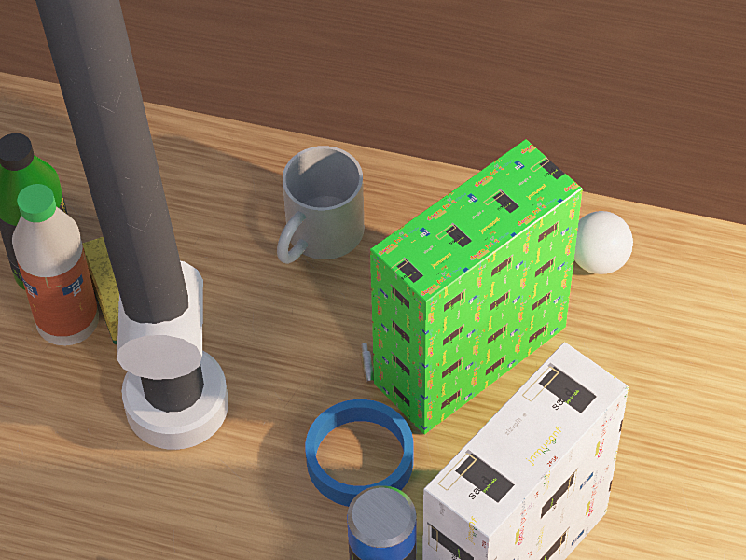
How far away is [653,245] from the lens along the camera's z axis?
181.4 centimetres

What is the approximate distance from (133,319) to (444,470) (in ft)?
0.955

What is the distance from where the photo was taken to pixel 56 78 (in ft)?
9.341

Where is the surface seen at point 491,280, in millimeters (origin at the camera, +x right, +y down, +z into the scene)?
(95, 0, 1590)

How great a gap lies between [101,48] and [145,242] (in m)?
0.220

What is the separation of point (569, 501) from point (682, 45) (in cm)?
144.7

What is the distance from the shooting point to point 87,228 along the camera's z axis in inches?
72.22

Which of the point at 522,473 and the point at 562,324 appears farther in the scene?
the point at 562,324

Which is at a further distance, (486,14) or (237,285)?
(486,14)

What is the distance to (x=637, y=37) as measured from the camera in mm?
2873

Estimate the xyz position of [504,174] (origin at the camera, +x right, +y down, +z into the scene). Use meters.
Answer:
(0.107, -0.086, 1.601)

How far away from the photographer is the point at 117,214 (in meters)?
1.446

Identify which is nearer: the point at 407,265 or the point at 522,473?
the point at 522,473

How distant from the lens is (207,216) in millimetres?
1840

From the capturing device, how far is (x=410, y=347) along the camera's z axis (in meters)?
1.615

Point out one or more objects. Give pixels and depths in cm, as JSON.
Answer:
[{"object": "plug", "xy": [366, 364], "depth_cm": 173.5}, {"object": "ball", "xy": [602, 243], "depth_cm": 175.3}]

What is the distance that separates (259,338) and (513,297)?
0.252m

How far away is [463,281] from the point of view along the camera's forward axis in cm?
155.6
